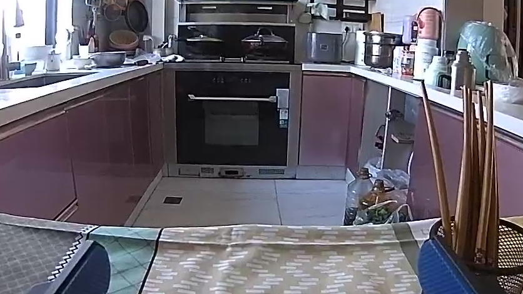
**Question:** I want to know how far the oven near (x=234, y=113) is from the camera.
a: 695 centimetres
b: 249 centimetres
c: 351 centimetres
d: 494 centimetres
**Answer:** b

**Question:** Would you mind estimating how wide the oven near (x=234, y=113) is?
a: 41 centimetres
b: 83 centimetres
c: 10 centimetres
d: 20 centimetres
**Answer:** b

